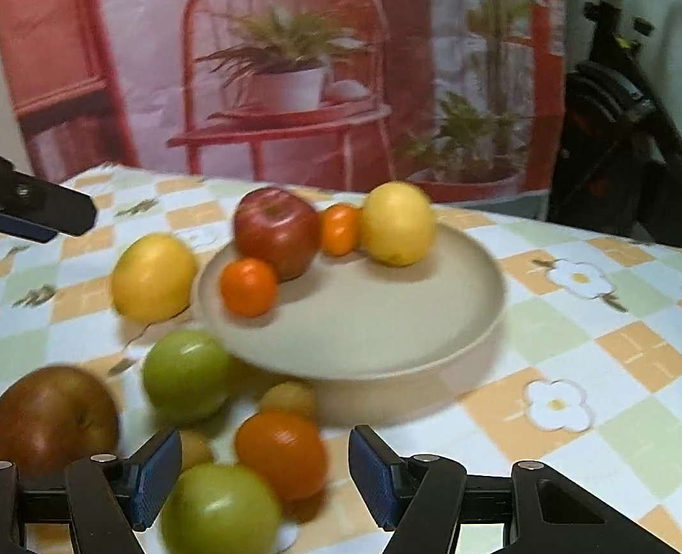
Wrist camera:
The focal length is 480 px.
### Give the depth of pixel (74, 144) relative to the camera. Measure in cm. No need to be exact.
78 cm.

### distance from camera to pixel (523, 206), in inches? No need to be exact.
49 in.

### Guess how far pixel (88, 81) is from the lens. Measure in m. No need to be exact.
0.73 m.

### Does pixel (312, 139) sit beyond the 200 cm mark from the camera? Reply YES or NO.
NO.

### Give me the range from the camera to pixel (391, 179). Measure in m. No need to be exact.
1.07 m.

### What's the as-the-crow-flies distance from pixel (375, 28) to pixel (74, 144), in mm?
633 mm.

